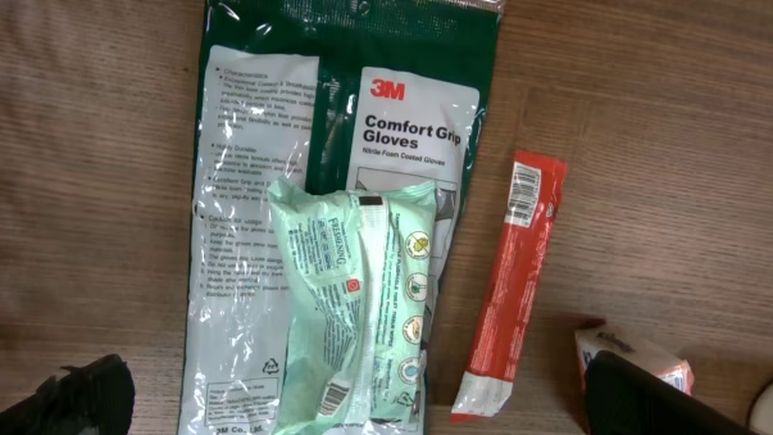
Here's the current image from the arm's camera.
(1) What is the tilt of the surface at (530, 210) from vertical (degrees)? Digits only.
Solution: 84
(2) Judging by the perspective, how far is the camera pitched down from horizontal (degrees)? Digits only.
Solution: 79
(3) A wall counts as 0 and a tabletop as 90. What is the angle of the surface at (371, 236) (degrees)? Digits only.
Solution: 78
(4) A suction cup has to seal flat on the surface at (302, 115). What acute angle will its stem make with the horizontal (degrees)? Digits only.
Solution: 88
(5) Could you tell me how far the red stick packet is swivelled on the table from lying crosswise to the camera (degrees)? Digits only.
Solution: 76
